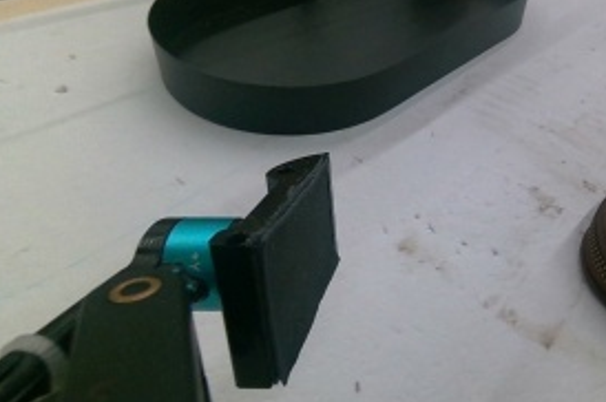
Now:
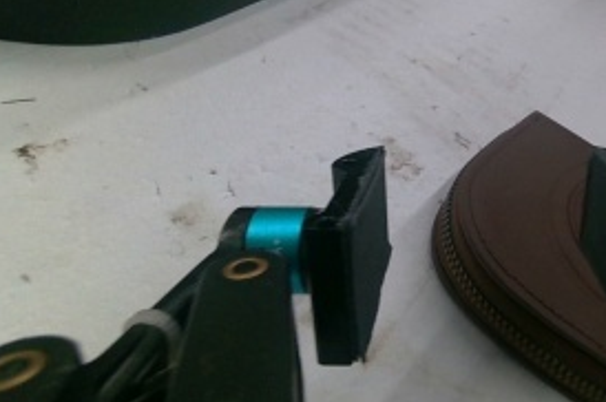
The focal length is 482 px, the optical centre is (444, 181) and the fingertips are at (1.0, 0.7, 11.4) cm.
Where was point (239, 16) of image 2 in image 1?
[410, 104]
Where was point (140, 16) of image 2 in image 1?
[352, 111]
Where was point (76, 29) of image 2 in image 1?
[314, 123]
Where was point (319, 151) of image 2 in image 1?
[485, 198]
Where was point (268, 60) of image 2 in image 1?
[436, 135]
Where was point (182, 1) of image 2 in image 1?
[377, 97]
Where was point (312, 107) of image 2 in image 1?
[474, 167]
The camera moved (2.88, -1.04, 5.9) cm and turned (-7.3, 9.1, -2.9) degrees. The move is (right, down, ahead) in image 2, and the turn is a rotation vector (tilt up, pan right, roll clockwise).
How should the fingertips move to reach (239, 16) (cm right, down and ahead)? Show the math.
Match in image 1: (410, 104)
Lens distortion: small
Without the rotation = (410, 104) rotated by (7.3, -9.1, 2.9) degrees = (335, 33)
Disparity in x = 335 - 239 = 96 px
Pixels from centre = 335 - 444 = -109 px
Depth = (focal length * move right - pixels from centre * move ahead) / disparity = (482 * 2.88 - (-109) * 5.9) / 96 = (1388.16 - (-643.1)) / 96 = 2031.26 / 96 = 21.2 cm
Right of the camera = (x - centre x) * depth / focal length = (239 - 444) * 21.2 / 482 = -9.0 cm
Down from the camera = (y - centre y) * depth / focal length = (16 - 181) * 21.2 / 482 = -7.3 cm
From the fingertips = (right, down, depth) - fingertips = (-9.0, -7.3, 21.2) - (1.0, 0.7, 11.4) = (-10.0, -8.0, 9.8) cm
Would the fingertips close on that exact spot? no
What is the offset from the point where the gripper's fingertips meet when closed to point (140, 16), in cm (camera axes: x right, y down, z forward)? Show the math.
Match in image 1: (352, 111)
Lens distortion: small
Without the rotation = (352, 111) rotated by (7.3, -9.1, 2.9) degrees = (271, 35)
Disparity in x = 271 - 140 = 131 px
Pixels from centre = 271 - 444 = -173 px
Depth = (focal length * move right - pixels from centre * move ahead) / disparity = (482 * 2.88 - (-173) * 5.9) / 131 = (1388.16 - (-1020.7)) / 131 = 2408.86 / 131 = 18.4 cm
Right of the camera: about -11.8 cm
Down from the camera: about -6.4 cm
From the fingertips = (right, down, depth) - fingertips = (-11.8, -6.4, 18.4) - (1.0, 0.7, 11.4) = (-12.8, -7.1, 7.0) cm
Would the fingertips close on that exact spot? no
